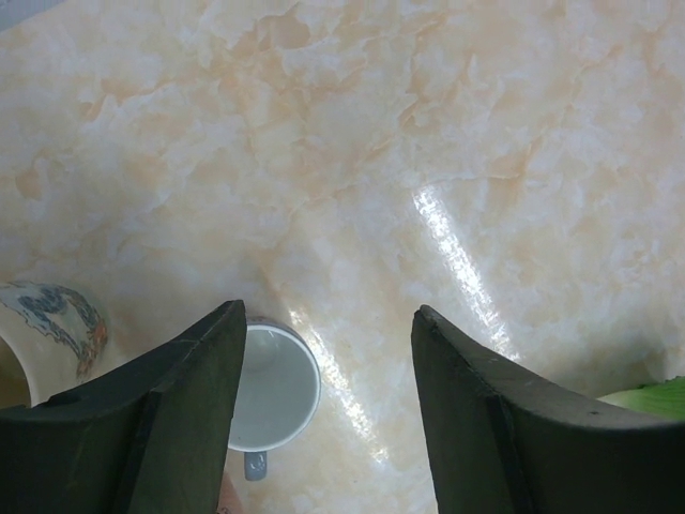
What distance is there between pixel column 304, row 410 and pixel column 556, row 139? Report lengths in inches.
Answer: 11.0 inches
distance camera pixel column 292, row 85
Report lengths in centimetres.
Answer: 32.1 centimetres
